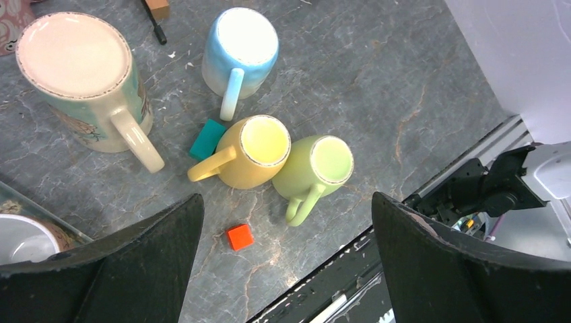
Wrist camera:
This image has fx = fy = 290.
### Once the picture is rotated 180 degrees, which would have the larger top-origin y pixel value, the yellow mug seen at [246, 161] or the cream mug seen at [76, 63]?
the cream mug

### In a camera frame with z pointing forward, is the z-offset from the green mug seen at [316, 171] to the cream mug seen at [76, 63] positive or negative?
negative

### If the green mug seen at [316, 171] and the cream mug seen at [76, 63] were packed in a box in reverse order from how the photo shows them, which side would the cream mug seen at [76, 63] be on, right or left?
right

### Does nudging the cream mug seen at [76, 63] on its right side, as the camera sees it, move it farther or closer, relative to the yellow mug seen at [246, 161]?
farther

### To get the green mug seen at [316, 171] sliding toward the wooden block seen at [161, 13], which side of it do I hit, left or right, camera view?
right

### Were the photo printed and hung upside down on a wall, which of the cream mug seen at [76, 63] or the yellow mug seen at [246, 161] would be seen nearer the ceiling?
the yellow mug

